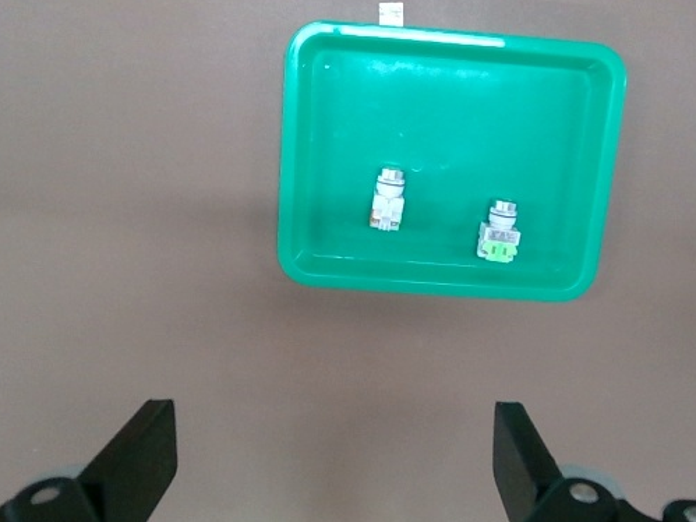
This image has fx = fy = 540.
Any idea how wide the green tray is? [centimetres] 33.0 centimetres
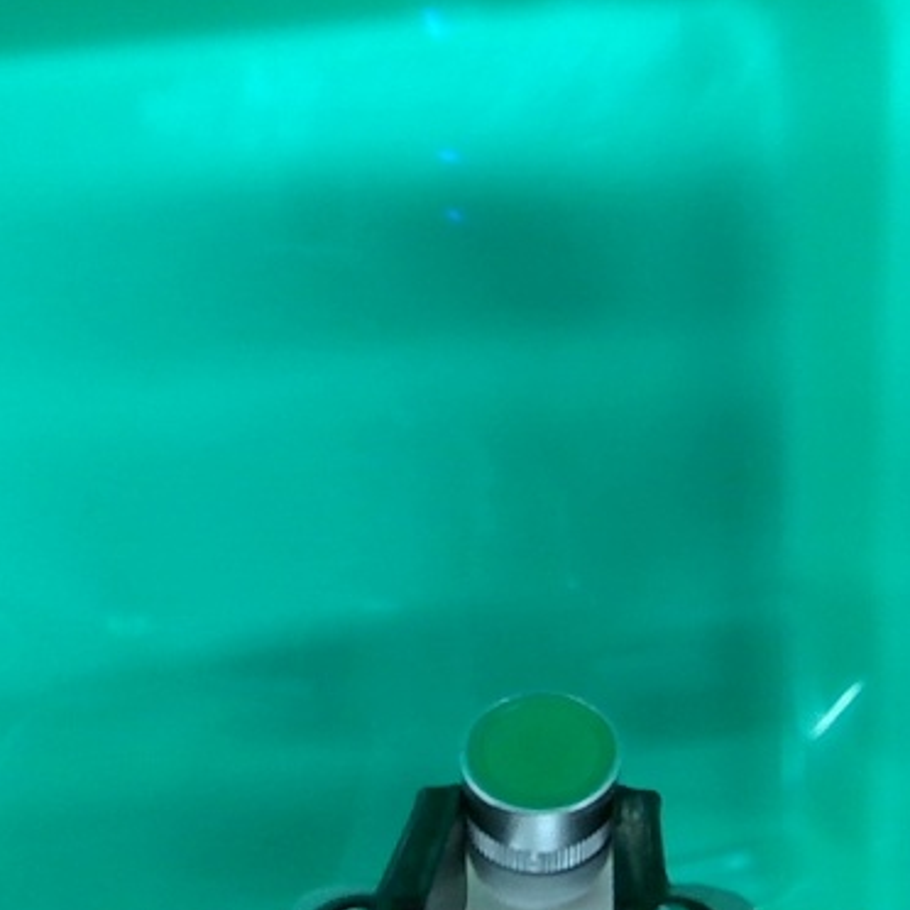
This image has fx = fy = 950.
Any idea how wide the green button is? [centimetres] 2.5 centimetres
